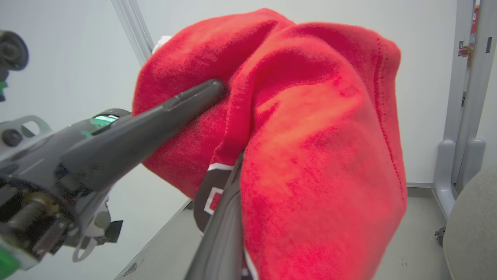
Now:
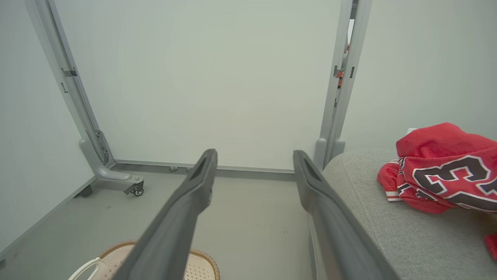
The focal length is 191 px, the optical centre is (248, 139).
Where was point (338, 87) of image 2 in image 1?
[468, 68]
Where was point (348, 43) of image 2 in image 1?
[476, 5]
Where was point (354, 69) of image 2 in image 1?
[492, 40]
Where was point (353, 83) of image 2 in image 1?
[492, 59]
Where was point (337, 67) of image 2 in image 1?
[463, 42]
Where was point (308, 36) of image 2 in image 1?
[414, 10]
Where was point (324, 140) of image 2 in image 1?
[451, 142]
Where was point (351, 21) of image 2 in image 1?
out of view
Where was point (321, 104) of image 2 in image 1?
[442, 95]
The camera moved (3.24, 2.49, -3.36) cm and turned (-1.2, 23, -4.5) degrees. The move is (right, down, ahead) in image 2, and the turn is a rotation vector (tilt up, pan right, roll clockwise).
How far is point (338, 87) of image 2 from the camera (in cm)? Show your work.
Match in image 1: (468, 68)
Lens distortion: too large to triangulate
Depth ≈ 63.2 cm
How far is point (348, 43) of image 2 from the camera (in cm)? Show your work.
Match in image 1: (476, 5)
Lens distortion: too large to triangulate
Depth ≈ 56.9 cm
